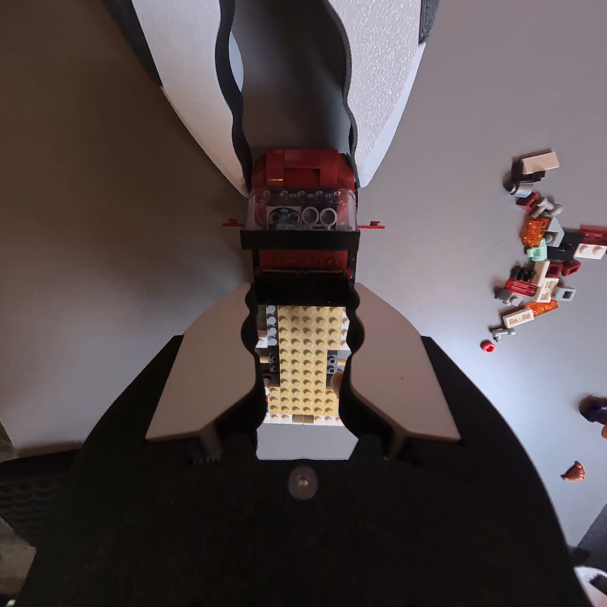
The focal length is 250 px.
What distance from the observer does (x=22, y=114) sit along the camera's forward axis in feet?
0.470

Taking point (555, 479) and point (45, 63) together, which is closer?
point (45, 63)

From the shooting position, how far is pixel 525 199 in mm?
144

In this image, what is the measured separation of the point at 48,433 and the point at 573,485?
483 mm

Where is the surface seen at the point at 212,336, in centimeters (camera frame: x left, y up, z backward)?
(3.3, -1.2, -9.2)

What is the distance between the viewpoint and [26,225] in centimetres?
16.6

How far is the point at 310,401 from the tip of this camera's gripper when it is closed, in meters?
0.088

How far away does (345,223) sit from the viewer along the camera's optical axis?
0.113 meters

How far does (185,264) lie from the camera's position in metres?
0.171

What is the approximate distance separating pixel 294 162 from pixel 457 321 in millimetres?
148

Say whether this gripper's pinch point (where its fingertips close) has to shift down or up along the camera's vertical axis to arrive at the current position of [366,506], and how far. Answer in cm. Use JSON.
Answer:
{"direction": "down", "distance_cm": 4.5}

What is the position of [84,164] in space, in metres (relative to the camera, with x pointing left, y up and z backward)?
(0.130, 0.082, -0.151)

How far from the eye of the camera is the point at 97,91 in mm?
138

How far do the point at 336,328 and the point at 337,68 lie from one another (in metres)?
0.139

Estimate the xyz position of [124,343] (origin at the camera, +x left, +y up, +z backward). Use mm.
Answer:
(138, -31, -197)

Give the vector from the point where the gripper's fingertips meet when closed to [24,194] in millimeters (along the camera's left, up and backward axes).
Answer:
(174, 60, -15)

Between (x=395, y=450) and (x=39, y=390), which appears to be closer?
(x=395, y=450)

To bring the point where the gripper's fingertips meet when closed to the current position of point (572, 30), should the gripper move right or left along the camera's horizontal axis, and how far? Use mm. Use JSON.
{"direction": "right", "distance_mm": 126}

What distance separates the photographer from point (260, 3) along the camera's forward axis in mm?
122

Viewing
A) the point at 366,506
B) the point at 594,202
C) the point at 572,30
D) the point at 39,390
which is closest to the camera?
the point at 366,506

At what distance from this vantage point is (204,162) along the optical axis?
0.148 metres

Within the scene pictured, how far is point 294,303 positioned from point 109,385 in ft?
0.617

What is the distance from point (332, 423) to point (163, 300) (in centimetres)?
15.3

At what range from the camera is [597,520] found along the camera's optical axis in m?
0.246

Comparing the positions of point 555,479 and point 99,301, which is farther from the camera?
point 555,479

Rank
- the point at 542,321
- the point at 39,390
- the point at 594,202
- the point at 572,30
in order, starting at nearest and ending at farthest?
the point at 572,30
the point at 594,202
the point at 542,321
the point at 39,390

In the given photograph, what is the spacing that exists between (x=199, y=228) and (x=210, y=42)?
9.5 cm
